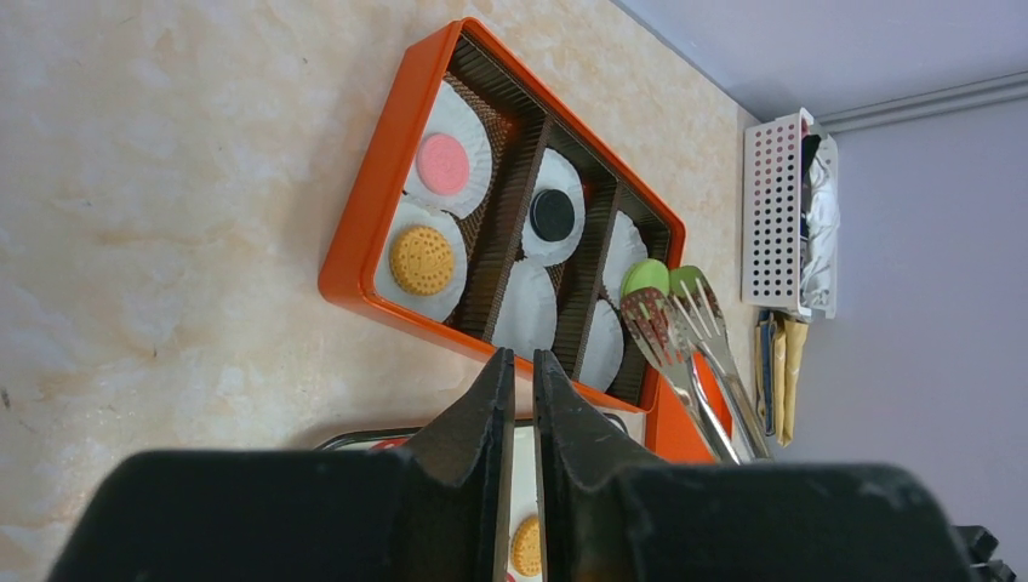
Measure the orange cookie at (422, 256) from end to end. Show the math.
Physical size ~ 4.7 cm
Opposite edges: (422, 227), (422, 295)
Size in the image = 295 - 227 = 68 px
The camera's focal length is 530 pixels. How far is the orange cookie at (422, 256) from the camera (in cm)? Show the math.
Depth = focal length * physical size / size in the image = 530 * 4.7 / 68 = 36.6 cm
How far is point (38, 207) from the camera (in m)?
0.23
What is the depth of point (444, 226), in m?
0.38
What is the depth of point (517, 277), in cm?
42.5
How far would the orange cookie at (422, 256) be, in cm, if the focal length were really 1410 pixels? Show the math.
Depth = focal length * physical size / size in the image = 1410 * 4.7 / 68 = 97.5 cm
